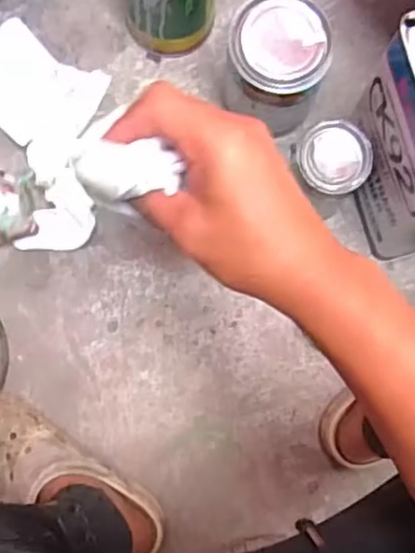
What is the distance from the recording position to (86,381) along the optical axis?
742 mm

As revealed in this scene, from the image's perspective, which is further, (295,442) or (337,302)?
(295,442)

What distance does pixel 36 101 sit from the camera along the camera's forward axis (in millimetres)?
743

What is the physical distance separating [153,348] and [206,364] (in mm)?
62

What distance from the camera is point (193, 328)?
75.1 centimetres

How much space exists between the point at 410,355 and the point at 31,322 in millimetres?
529

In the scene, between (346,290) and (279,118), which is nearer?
(346,290)

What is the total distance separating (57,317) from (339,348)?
1.605 ft

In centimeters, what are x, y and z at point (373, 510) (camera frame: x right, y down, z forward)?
(10.6, 15.0, 41.0)

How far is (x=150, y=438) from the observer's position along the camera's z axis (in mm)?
734

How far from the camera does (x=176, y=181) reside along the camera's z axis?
0.344m

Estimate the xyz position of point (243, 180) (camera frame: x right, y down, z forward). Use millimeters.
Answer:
(17, -45, 321)

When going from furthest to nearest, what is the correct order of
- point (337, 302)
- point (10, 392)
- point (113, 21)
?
1. point (113, 21)
2. point (10, 392)
3. point (337, 302)

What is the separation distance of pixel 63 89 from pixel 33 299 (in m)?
0.231

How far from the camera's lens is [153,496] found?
2.355 feet

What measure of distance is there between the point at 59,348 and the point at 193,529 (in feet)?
0.831

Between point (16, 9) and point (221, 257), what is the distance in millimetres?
597

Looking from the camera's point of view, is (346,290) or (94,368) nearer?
(346,290)

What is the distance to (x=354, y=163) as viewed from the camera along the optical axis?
0.660 meters

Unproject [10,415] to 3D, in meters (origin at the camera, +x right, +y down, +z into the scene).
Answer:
(-0.206, 0.147, 0.689)

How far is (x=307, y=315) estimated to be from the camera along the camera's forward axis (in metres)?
0.326

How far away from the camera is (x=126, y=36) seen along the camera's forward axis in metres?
0.799

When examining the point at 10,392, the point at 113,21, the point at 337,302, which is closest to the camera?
the point at 337,302
